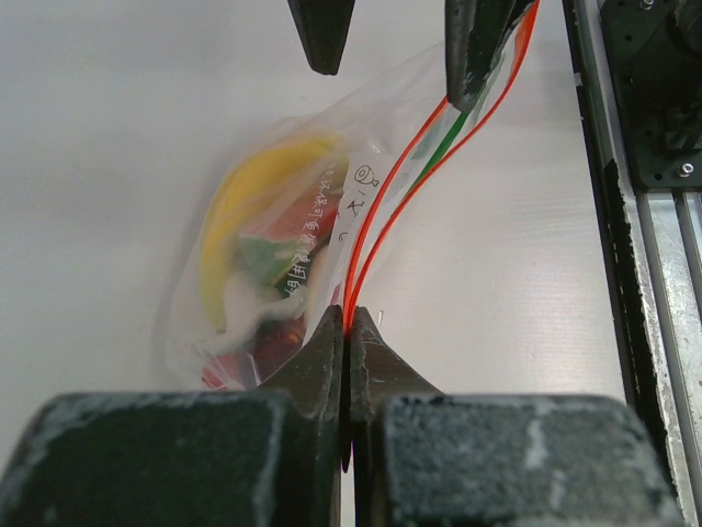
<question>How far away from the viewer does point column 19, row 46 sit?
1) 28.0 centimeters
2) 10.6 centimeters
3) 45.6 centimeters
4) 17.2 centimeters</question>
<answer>3</answer>
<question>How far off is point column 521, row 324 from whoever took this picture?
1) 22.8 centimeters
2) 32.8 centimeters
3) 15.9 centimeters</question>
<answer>2</answer>
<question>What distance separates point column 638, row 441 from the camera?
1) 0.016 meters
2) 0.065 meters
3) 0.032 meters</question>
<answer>3</answer>
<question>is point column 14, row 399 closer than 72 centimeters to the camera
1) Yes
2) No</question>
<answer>1</answer>
